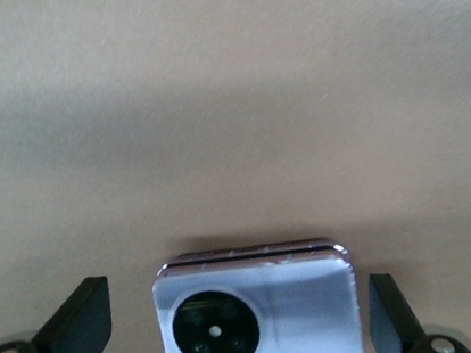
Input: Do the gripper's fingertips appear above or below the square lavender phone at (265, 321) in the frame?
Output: above
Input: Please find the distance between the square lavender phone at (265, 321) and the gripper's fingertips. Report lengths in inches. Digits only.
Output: 0.7
